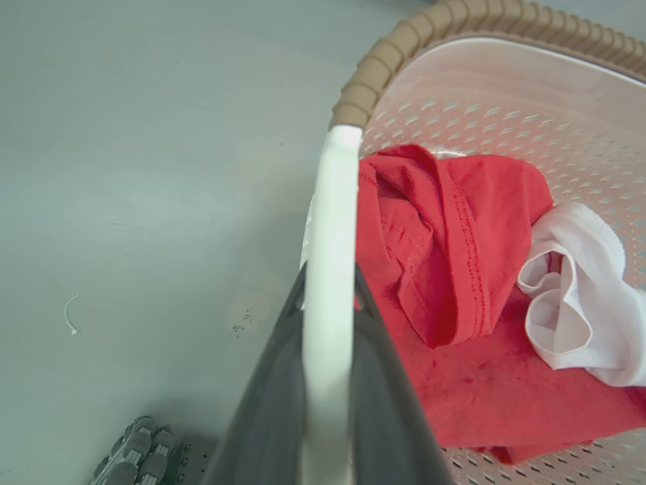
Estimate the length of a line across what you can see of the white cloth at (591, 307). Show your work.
Real size: about 5.9 cm
Opposite edges: (533, 345), (628, 284)
Size in pixels = sqrt((628 - 533)^2 + (345 - 284)^2) = 113 px
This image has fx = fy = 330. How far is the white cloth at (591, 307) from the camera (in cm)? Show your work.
Distance = focal length * real size / size in pixels = 330 * 5.9 / 113 = 17.2 cm
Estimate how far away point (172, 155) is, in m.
0.336
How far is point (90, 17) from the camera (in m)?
0.304
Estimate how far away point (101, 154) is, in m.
0.320
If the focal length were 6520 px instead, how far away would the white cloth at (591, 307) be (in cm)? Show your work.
Distance = focal length * real size / size in pixels = 6520 * 5.9 / 113 = 340.4 cm
